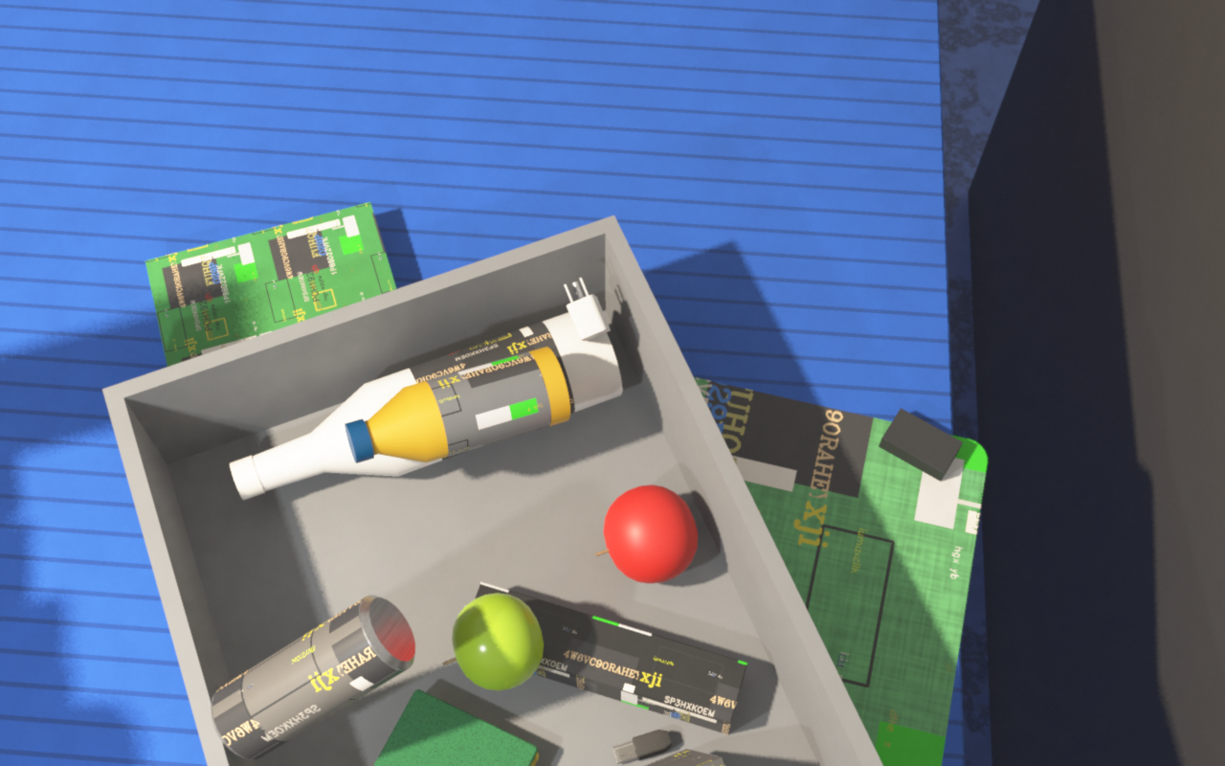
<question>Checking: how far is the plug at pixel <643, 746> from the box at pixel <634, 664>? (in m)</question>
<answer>0.057 metres</answer>
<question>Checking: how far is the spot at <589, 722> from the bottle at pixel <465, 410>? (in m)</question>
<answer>0.245 metres</answer>
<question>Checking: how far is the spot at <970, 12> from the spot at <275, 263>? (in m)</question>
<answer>1.704 metres</answer>
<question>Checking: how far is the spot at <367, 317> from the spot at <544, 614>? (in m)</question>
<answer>0.256 metres</answer>
